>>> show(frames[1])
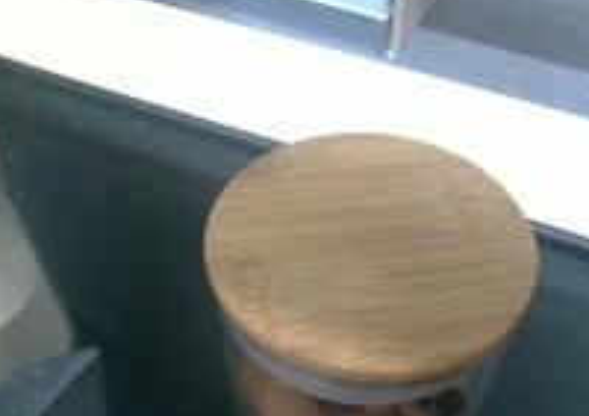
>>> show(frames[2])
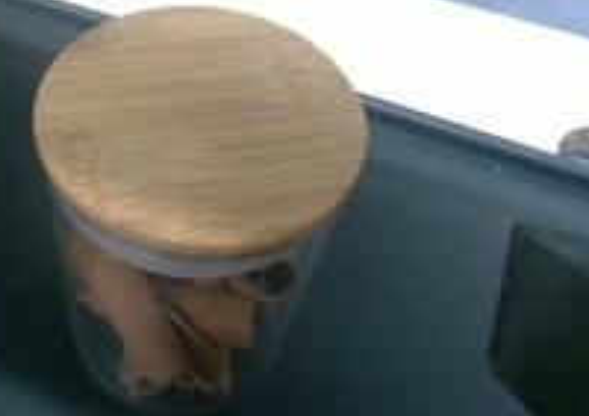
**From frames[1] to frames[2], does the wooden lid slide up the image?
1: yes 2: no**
1

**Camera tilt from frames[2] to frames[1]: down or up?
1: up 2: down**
1

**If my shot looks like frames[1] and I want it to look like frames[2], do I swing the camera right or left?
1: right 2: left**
1

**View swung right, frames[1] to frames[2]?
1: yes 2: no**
1

